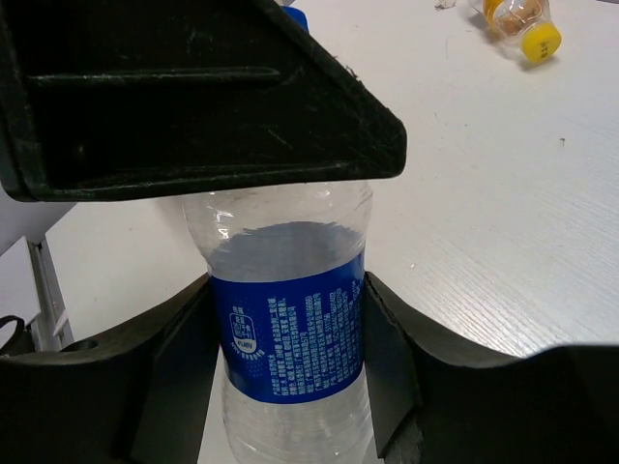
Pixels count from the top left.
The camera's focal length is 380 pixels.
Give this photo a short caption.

Gripper holding a bottle over a white surface

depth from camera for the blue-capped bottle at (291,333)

120 mm

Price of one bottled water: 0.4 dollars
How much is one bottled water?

0.4 dollars

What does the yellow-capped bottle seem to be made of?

It seems to be made of clear plastic.

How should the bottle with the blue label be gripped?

Hold it gently but firmly around the middle so the thin plastic doesn't get crushed.

